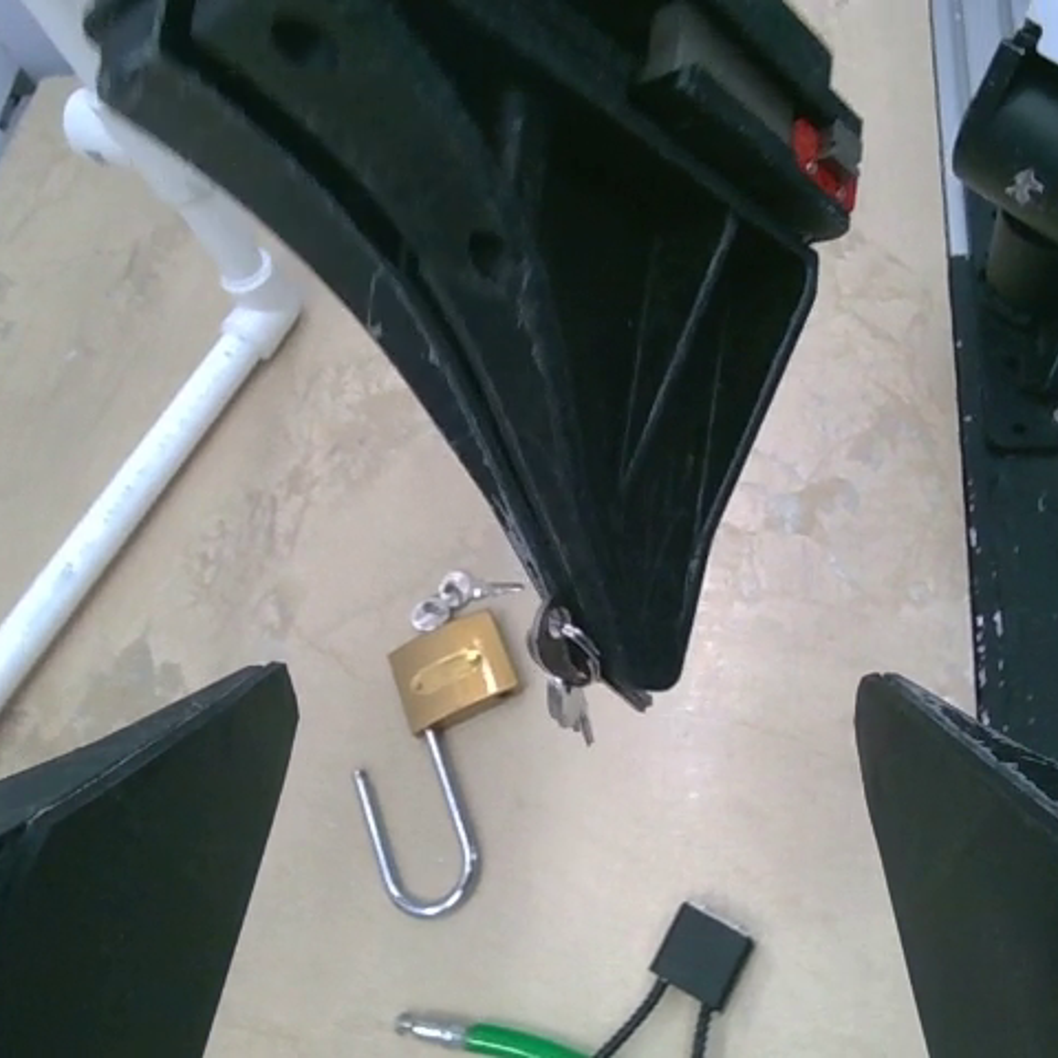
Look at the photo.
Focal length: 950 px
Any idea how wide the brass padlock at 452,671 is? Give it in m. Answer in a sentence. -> The real-world width of the brass padlock at 452,671 is close to 0.056m.
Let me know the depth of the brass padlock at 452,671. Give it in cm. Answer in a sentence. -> The brass padlock at 452,671 lies at roughly 45.9cm from the camera.
